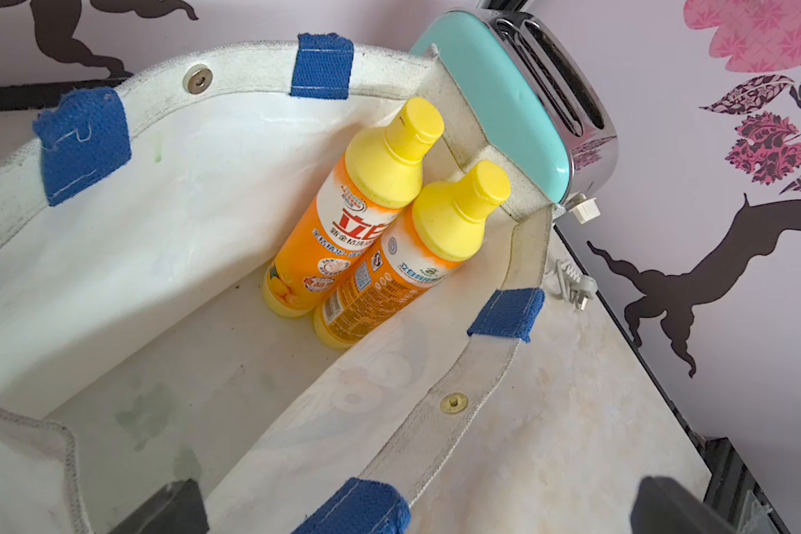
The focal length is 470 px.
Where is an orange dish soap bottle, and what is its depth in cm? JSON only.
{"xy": [375, 182], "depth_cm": 29.3}
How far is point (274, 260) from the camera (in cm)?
43.7
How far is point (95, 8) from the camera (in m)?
0.415
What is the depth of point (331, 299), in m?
0.413
